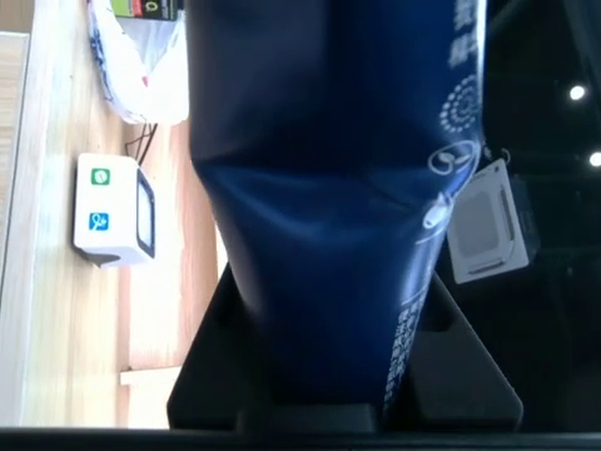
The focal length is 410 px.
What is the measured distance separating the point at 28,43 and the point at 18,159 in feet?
0.342

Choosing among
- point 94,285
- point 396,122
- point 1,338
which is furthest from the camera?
point 94,285

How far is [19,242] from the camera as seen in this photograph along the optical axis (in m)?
0.269

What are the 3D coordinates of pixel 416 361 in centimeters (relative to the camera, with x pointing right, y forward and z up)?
(2.1, 7.4, -2.4)

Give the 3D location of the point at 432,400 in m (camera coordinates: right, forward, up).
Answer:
(0.021, 0.067, -0.028)

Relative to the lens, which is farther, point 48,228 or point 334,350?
point 48,228

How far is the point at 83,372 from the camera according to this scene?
0.379 metres

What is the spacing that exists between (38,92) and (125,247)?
0.145 metres

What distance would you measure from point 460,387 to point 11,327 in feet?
0.926

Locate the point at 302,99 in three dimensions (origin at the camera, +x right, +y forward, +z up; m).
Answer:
(0.000, 0.047, 0.015)

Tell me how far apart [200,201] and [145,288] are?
0.651 feet

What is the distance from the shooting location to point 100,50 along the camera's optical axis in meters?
0.466

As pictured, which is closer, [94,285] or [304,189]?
[304,189]

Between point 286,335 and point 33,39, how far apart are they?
370 mm

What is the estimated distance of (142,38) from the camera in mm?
626

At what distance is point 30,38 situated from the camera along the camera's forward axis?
318 millimetres

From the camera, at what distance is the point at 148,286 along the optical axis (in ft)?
2.426

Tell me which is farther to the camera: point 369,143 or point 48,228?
point 48,228

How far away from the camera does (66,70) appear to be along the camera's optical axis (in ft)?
1.204

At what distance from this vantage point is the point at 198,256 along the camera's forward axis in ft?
2.552

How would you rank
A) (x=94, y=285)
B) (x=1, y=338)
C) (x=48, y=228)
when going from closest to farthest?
(x=1, y=338), (x=48, y=228), (x=94, y=285)

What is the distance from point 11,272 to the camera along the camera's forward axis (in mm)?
262

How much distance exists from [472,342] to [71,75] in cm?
42.5
